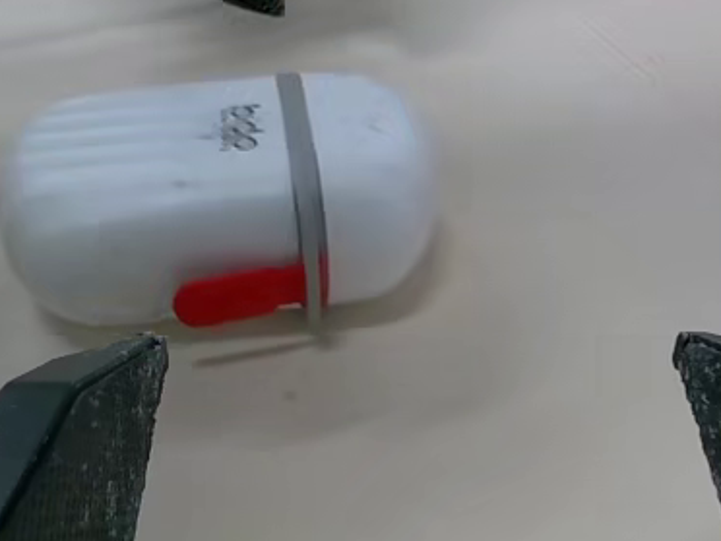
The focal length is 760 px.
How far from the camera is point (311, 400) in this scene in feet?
0.571

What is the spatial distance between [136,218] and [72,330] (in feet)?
0.144

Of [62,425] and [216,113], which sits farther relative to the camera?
[216,113]

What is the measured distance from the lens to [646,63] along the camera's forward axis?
0.286 meters

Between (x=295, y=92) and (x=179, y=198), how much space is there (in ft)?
0.140

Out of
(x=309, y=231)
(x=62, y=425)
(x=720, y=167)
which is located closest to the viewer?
(x=62, y=425)

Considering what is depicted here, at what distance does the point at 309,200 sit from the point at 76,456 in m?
0.102

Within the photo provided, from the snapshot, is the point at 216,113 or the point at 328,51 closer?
the point at 216,113

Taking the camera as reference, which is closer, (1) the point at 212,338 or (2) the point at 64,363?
(2) the point at 64,363

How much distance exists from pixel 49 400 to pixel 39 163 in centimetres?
11.0

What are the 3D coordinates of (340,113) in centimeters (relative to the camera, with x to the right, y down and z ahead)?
(-0.5, -3.7, 18.0)

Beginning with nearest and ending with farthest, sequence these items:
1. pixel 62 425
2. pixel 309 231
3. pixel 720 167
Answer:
pixel 62 425, pixel 309 231, pixel 720 167

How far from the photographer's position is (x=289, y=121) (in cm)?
17.7

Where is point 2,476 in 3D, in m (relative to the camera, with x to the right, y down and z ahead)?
(-0.030, 0.017, 0.061)

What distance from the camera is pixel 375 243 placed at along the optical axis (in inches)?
6.83

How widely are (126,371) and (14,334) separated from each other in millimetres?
117

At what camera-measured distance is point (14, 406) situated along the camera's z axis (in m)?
0.071

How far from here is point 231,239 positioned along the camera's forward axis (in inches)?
6.53

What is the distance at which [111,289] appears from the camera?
6.58 inches

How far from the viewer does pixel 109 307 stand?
6.71 inches

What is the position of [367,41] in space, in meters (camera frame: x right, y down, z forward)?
(0.002, -0.084, 0.284)

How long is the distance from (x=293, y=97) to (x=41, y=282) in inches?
2.83

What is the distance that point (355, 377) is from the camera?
17.9cm
